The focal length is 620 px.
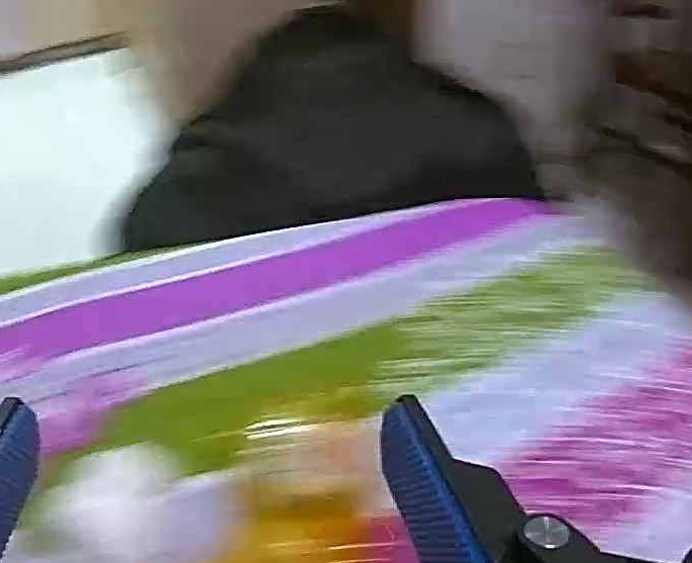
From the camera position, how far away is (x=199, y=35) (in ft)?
4.643

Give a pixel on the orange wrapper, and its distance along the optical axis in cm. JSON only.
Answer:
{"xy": [304, 542], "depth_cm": 19.6}

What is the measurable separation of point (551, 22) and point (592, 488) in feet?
4.980

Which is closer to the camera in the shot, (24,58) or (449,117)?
(449,117)

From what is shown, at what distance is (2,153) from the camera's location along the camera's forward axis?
1.745 m

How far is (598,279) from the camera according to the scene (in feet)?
1.275

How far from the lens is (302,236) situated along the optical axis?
414 millimetres

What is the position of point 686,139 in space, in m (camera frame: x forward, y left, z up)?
(1.566, -1.003, 0.376)

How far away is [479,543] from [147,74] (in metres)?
2.088

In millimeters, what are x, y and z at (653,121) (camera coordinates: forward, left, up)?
(1643, -934, 443)

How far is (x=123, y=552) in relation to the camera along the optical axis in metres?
0.221

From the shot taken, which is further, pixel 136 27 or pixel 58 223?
pixel 136 27

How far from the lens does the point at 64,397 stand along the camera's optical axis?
0.284m

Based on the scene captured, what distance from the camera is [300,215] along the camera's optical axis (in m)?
1.029

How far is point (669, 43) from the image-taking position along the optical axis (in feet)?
4.857

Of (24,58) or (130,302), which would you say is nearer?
(130,302)

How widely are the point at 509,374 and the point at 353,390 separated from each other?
84mm

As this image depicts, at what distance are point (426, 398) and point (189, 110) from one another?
1380mm
